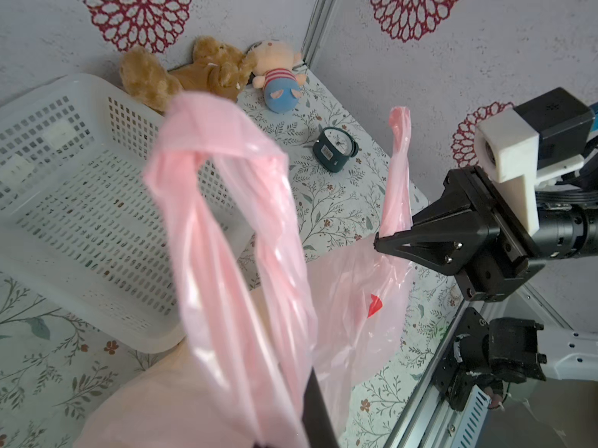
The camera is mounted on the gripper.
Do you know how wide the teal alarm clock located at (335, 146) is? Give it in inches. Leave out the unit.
3.7
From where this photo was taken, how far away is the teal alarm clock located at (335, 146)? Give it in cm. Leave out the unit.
57.4
